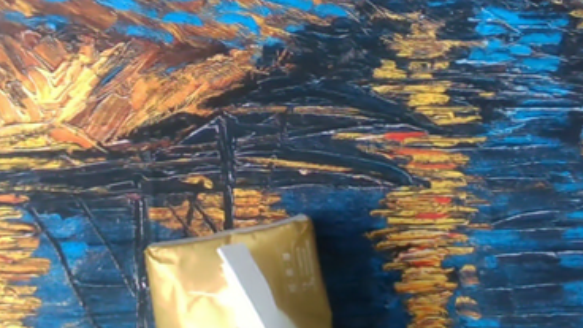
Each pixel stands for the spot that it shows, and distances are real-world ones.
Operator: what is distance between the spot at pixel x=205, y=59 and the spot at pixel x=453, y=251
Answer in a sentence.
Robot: The Euclidean distance from the spot at pixel x=205, y=59 to the spot at pixel x=453, y=251 measures 18.8 cm.
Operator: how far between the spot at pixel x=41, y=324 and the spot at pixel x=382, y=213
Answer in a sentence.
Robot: The spot at pixel x=41, y=324 and the spot at pixel x=382, y=213 sit about 20.7 cm from each other.
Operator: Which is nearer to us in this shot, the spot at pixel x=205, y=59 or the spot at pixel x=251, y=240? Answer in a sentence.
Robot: Between the spot at pixel x=205, y=59 and the spot at pixel x=251, y=240, the one that comes first in depth is the spot at pixel x=251, y=240.
